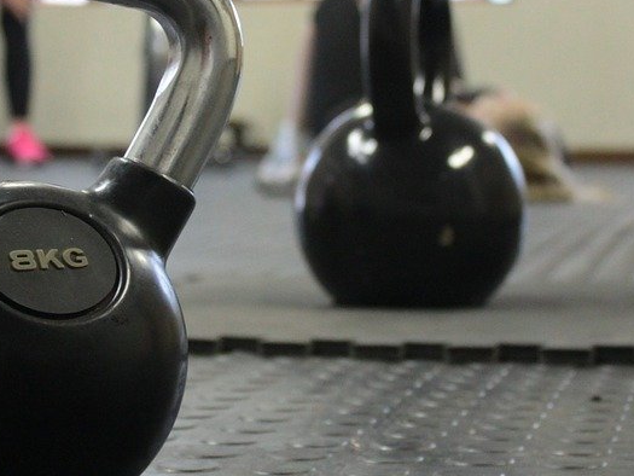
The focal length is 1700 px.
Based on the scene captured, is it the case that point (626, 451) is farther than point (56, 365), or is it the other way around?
point (626, 451)

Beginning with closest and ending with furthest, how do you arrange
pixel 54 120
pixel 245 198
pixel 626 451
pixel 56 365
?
1. pixel 56 365
2. pixel 626 451
3. pixel 245 198
4. pixel 54 120

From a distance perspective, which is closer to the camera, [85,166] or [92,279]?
[92,279]

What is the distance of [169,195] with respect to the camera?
3.18 feet

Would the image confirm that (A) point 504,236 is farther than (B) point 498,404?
Yes

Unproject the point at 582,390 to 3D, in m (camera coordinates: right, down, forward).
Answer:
(0.23, 0.13, 1.49)

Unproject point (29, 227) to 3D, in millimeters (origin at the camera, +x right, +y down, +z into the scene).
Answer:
(-156, -6, 925)

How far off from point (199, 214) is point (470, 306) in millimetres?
2064

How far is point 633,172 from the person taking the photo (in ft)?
23.3

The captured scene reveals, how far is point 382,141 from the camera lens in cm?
198

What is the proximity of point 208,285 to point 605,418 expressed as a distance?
1.06 meters

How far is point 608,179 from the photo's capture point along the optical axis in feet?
21.1

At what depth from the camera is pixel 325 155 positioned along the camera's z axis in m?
2.01

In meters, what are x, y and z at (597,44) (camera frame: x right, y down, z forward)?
(1.35, -0.93, 8.10)

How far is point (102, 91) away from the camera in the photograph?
332 inches

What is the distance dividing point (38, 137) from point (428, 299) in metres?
6.70

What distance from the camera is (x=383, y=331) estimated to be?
1.80 m

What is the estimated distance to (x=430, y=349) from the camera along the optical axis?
5.54 ft

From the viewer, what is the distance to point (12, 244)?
918 mm

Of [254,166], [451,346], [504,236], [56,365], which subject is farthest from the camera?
[254,166]

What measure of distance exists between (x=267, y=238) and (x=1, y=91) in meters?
5.30

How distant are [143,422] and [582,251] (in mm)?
2164

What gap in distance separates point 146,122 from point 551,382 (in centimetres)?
68
